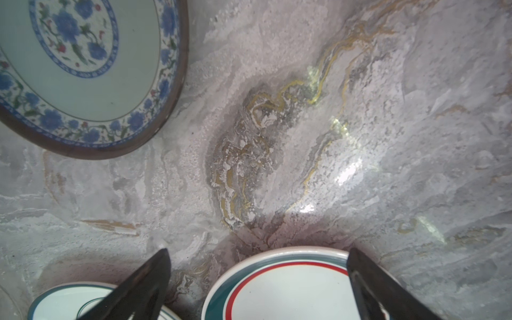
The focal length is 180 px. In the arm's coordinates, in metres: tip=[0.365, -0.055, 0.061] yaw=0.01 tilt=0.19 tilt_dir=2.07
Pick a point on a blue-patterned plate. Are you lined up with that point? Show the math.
Blue-patterned plate: at (83, 69)
Where the gripper would land: (261, 205)
Offset right in the picture ≈ -0.115 m
Offset up in the picture ≈ 0.092 m
Picture right, in the arm's axes = (cos(yaw), sin(yaw)) = (cos(0.01), sin(0.01)) = (1.000, 0.010)
Picture up, in the arm's axes = (-sin(yaw), cos(yaw)) = (-0.010, 1.000)
Move = offset right × picture right + offset up × picture up = -0.115 × (1.000, 0.010) + 0.092 × (-0.010, 1.000) = (-0.116, 0.091) m
Target = tip + move = (0.365, -0.055) + (-0.116, 0.091) = (0.249, 0.036) m
Length of the move = √((-0.116)² + 0.091²) = 0.147 m
Lined up (within 0.02 m)? 0.147 ≥ 0.02, so no
